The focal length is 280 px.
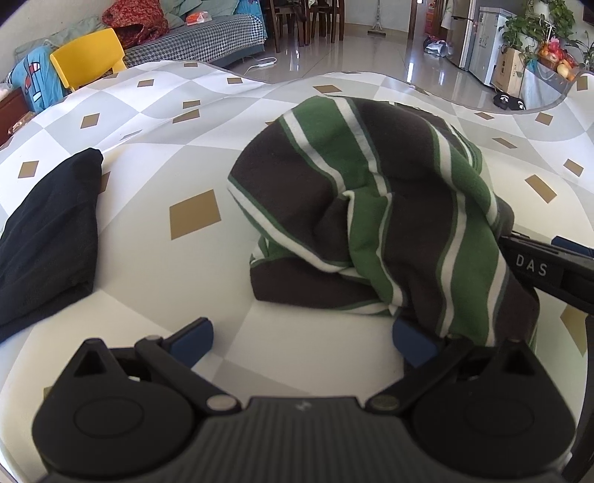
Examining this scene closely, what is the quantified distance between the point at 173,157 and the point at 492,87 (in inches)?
93.94

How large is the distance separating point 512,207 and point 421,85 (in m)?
1.757

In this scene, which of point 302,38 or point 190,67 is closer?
point 190,67

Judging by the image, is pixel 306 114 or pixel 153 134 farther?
pixel 153 134

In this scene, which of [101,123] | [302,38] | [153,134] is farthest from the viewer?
[302,38]

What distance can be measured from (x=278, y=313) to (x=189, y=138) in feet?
0.877

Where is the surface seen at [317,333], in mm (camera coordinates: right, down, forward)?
(9, 44, 153)

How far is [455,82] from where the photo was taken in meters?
1.641

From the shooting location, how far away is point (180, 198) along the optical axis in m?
0.231

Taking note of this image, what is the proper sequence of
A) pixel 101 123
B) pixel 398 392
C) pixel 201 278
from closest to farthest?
pixel 398 392 → pixel 201 278 → pixel 101 123

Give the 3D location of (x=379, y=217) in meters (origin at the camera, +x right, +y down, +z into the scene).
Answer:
(0.041, -0.021, 0.144)

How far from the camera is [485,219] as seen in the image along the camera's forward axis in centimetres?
11.6

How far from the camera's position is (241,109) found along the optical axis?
381 mm

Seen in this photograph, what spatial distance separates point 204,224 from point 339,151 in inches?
4.86

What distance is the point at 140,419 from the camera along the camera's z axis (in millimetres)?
47

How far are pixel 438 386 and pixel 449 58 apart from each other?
342.3 cm

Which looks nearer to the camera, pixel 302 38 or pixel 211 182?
pixel 211 182

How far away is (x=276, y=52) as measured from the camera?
1.783 meters

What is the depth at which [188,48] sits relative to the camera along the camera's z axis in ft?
3.197

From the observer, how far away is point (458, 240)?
0.119 meters

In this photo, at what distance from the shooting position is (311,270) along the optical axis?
0.531 ft

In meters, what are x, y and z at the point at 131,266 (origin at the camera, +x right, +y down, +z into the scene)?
(-0.133, 0.008, 0.185)

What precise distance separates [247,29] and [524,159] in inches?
73.70
